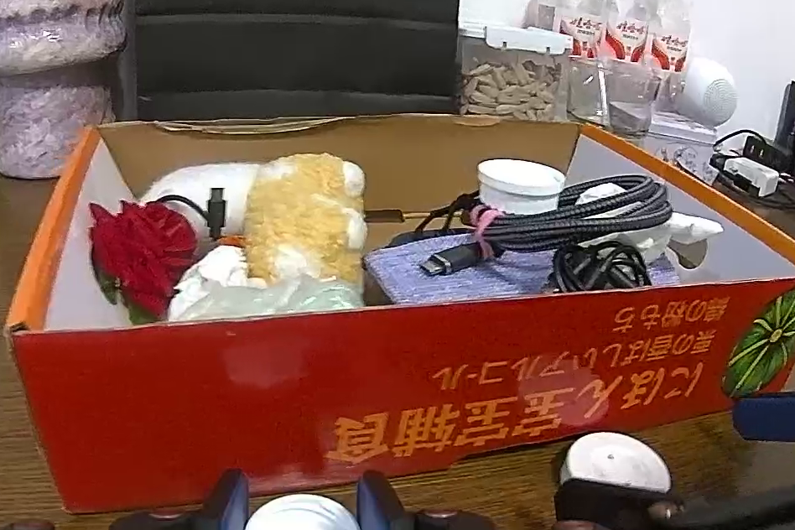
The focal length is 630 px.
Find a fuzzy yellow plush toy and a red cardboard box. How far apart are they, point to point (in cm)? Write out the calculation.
Fuzzy yellow plush toy: at (307, 207), depth ≈ 27.5 cm
Red cardboard box: at (139, 415), depth ≈ 16.8 cm
Offset across the image ≈ 9.1 cm
Depth offset = 27.5 - 16.8 = 10.7 cm
Distance = sqrt(offset across the image^2 + depth offset^2) = sqrt(9.1^2 + 10.7^2) = 14.0 cm
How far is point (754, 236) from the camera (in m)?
0.26
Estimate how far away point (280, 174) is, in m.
0.30
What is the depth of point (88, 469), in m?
0.18
